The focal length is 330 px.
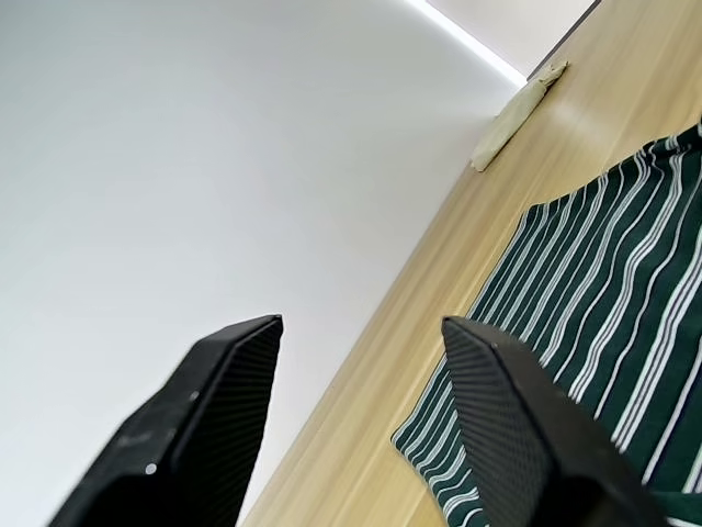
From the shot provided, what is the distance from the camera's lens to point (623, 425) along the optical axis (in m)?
0.162

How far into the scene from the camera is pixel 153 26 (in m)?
0.669

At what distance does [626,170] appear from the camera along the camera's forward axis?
26.7 centimetres

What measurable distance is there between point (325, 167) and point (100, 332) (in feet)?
1.776

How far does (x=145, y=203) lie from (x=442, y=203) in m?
0.627

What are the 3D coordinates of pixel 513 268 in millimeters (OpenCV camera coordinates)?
(165, -16, 352)

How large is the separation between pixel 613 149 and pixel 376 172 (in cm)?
49.1

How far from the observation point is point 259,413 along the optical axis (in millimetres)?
82

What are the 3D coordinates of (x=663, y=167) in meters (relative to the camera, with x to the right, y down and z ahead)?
(0.218, -0.083, 0.235)

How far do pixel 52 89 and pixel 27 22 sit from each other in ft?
0.513

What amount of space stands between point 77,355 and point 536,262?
75.4 cm

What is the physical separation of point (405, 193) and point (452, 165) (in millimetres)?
143

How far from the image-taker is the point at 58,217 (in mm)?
616

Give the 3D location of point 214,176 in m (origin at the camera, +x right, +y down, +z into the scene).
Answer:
(-0.291, -0.217, 0.674)

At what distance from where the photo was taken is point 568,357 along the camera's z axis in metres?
0.216

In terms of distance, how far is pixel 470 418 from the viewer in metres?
0.082

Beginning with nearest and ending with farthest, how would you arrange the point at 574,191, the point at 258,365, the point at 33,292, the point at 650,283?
the point at 258,365 → the point at 650,283 → the point at 574,191 → the point at 33,292

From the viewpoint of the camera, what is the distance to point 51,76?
0.626 m

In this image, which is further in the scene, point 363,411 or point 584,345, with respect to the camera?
point 363,411

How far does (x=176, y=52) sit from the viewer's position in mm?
674

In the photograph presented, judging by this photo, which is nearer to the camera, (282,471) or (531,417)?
(531,417)

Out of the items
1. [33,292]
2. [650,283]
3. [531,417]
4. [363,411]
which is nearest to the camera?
[531,417]
